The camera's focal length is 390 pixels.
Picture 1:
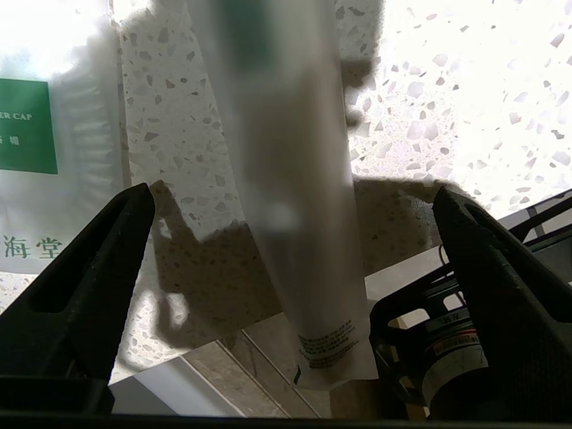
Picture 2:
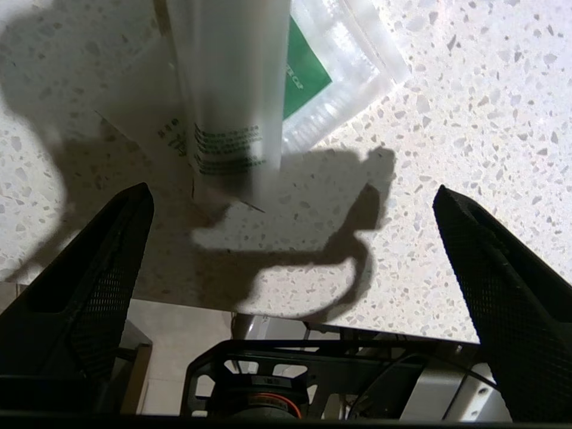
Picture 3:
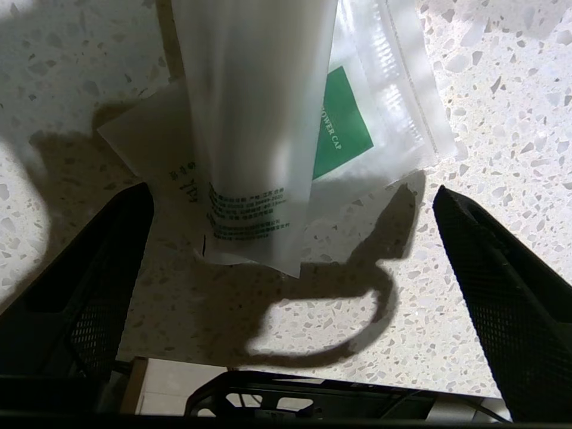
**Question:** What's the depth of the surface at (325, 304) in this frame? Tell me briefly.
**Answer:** That's 16.3 centimeters.

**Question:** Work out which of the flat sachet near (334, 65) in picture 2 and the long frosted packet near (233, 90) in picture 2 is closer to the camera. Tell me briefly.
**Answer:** The long frosted packet sits closer.

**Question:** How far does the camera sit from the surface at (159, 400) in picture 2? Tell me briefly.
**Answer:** About 140.1 centimeters.

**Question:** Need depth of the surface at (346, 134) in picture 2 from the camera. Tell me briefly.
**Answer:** Approximately 16.0 centimeters.

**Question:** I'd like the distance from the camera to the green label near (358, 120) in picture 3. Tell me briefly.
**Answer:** Estimated at 13.0 centimeters.

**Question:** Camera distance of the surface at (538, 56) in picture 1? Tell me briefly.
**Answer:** 11.2 centimeters or so.

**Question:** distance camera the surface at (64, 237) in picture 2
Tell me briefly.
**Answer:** Approximately 16.2 centimeters.

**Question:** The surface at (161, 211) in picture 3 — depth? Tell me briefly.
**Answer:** Estimated at 13.7 centimeters.

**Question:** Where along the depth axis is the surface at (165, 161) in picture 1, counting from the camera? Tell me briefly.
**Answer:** Estimated at 12.9 centimeters.

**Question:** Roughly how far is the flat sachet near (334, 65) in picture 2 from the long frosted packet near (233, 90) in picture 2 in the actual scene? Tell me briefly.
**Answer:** About 4.6 centimeters, straight-line.

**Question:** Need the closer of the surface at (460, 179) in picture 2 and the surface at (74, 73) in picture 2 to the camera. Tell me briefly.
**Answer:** The nearer one is the surface at (74, 73) in picture 2.

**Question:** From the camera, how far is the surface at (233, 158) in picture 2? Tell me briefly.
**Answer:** Maybe 13.0 centimeters.

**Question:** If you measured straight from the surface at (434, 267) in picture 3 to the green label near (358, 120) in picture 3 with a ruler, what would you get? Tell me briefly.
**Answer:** Roughly 7.2 centimeters.

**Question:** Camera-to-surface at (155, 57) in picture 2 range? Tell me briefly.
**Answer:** Depth: 13.5 centimeters.

